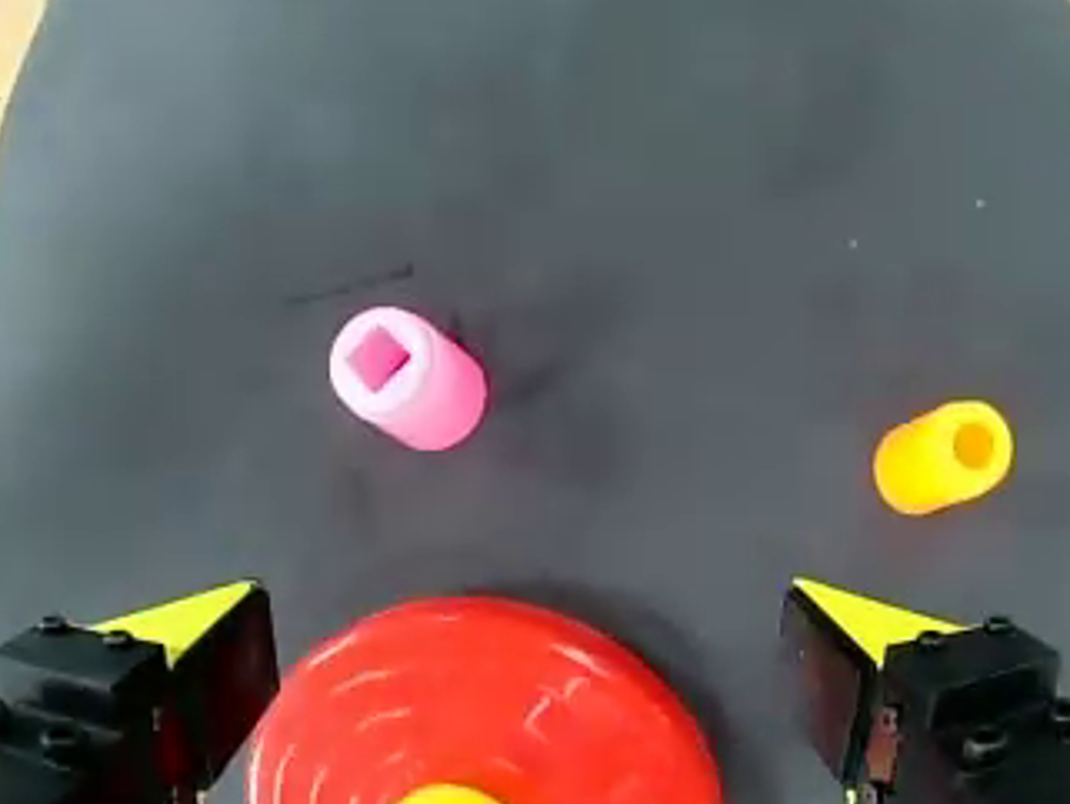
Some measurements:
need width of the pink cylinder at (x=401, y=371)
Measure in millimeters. about 33 mm
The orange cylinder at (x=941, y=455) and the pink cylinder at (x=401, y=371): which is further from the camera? the pink cylinder
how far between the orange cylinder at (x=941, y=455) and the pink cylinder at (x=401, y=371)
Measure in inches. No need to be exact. about 7 in
